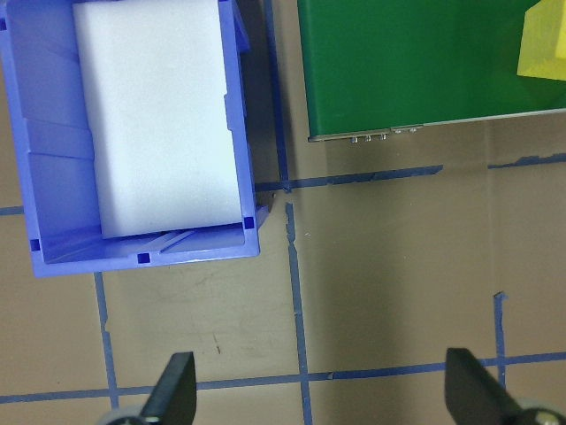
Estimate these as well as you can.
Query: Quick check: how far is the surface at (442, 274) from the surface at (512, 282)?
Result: about 8.3 cm
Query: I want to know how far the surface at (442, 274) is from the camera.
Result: about 49.1 cm
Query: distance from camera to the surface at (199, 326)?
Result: about 50.9 cm
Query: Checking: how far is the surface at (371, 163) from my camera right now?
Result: about 48.1 cm
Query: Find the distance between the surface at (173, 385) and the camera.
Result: about 11.8 cm
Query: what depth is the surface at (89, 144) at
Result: about 44.8 cm
